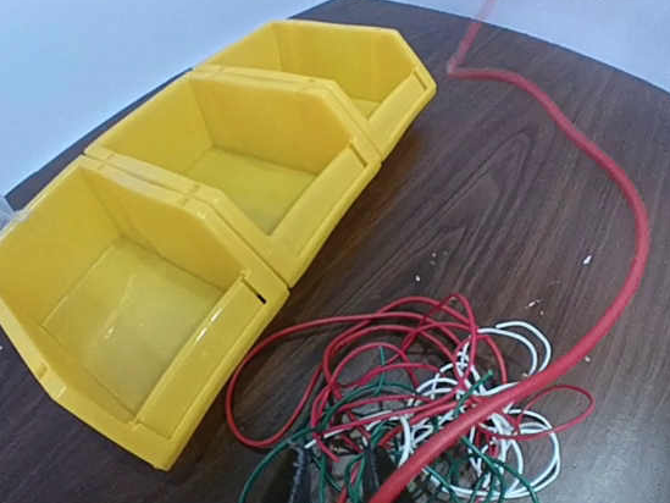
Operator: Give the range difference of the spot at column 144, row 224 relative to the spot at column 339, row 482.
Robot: Roughly 0.077 m farther from the camera.
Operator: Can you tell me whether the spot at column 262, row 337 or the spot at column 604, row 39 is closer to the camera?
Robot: The spot at column 262, row 337 is nearer.
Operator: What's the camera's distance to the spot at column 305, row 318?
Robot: Looks like 0.248 m.
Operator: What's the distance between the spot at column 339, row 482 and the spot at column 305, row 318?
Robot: About 0.103 m, straight-line.
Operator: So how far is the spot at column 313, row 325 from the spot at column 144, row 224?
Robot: approx 0.129 m
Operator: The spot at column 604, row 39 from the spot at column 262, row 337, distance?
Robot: My estimate is 0.559 m.
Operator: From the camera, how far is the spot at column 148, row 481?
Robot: The spot at column 148, row 481 sits about 0.189 m away.
